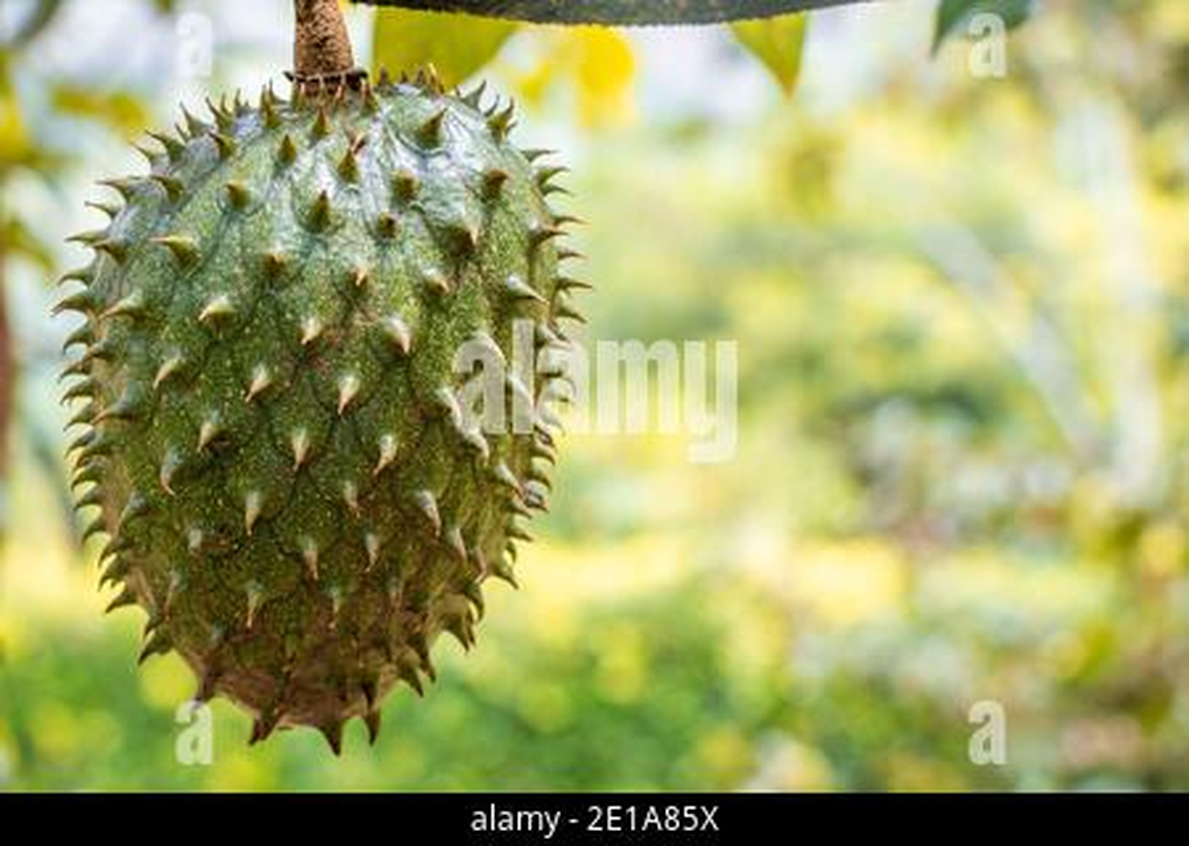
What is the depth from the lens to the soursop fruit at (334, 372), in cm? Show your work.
Opposite edges: (334, 88), (334, 750)
Actual span parallel to the image plane ≈ 16.5 cm
Apparent span = 750 - 88 = 662 px
Focal length ≈ 1870 px
Distance = focal length · actual span / apparent span = 1870 · 16.5 / 662 = 46.6 cm
